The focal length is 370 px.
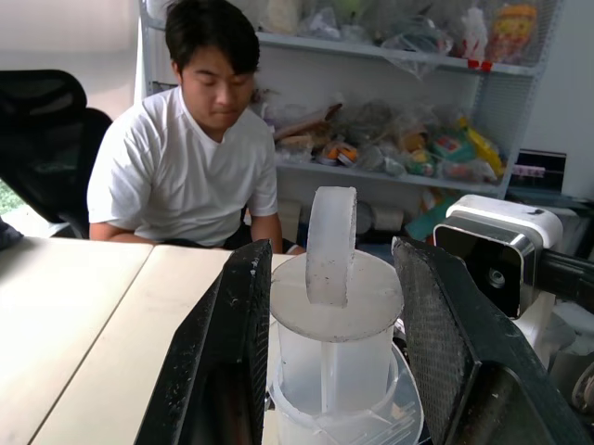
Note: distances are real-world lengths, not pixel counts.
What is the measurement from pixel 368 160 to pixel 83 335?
127.9 centimetres

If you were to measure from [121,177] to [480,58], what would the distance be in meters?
1.310

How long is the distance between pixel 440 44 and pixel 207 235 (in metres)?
1.075

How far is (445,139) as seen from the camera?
5.157 ft

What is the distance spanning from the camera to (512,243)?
0.145m

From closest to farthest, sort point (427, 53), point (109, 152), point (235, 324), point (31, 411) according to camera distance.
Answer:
point (235, 324)
point (31, 411)
point (109, 152)
point (427, 53)

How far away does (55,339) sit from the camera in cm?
39.9

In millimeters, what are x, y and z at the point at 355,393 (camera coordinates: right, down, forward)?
(15, 44, 97)

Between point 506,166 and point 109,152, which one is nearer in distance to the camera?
point 109,152

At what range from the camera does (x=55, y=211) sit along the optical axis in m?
0.955

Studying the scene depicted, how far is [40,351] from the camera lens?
1.248ft

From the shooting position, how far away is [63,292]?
47.2cm

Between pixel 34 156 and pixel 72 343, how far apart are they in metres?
0.842

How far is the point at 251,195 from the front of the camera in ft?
3.546

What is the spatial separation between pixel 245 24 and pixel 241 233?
586 millimetres

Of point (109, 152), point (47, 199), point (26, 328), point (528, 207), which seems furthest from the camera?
point (47, 199)

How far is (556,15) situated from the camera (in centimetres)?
126.7

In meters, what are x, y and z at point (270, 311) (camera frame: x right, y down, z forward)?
(-0.007, 0.023, 0.101)

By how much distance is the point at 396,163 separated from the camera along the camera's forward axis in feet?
4.915

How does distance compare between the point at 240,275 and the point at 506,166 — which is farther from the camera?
the point at 506,166

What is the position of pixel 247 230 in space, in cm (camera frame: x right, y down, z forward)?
(-15.6, 0.9, 114.9)

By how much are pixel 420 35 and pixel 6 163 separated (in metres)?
1.348

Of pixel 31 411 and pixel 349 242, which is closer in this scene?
pixel 349 242
